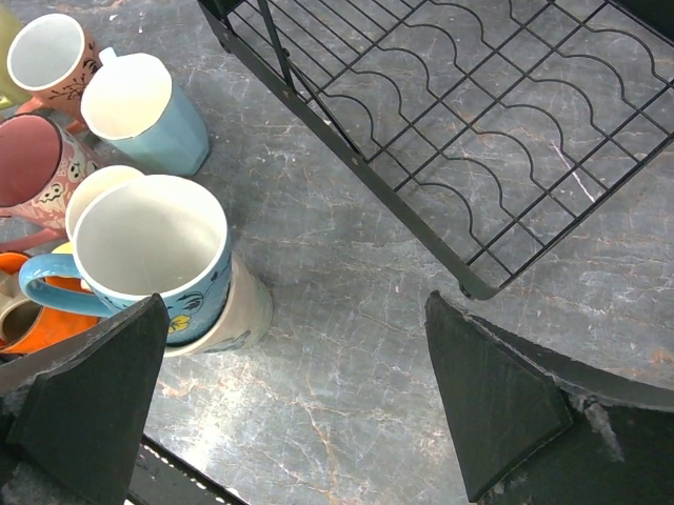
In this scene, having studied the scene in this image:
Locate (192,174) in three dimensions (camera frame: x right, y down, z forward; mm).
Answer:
(-149, -80, 456)

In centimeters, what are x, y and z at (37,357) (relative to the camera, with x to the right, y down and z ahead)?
(-6.3, 2.2, 9.0)

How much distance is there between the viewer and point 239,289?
0.983ft

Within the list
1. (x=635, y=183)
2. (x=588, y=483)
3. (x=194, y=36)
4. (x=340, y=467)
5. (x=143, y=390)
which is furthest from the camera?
(x=194, y=36)

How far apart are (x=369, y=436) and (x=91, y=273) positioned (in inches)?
10.49

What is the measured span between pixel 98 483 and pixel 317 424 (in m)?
0.316

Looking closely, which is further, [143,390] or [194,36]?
[194,36]

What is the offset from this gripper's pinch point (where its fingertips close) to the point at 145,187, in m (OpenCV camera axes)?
(-0.098, -0.055, 0.109)

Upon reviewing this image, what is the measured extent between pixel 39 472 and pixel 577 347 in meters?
0.400

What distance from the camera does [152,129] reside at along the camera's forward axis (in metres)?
0.360

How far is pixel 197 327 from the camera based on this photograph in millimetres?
267

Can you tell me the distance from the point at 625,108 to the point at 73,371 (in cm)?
46.8

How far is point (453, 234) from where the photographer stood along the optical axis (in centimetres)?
41.4

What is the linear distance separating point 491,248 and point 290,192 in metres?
0.193

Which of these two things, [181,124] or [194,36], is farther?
[194,36]

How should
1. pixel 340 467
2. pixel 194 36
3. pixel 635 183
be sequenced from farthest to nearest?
pixel 194 36 > pixel 635 183 > pixel 340 467

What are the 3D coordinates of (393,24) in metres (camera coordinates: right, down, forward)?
(0.056, -0.229, 0.462)

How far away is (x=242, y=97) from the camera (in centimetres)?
48.3

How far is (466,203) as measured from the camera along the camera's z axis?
16.06 inches

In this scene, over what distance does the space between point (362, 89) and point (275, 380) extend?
0.289 meters

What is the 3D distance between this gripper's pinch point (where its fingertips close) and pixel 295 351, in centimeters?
27.3

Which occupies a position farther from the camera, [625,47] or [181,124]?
[625,47]

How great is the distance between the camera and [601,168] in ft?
1.322

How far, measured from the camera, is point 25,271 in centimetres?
23.4

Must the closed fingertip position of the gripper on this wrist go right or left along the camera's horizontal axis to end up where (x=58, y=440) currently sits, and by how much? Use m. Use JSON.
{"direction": "left", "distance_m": 0.037}

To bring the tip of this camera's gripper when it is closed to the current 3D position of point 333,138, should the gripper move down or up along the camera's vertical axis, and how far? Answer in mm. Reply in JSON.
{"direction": "up", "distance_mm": 116}

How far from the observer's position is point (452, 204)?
41.6 cm
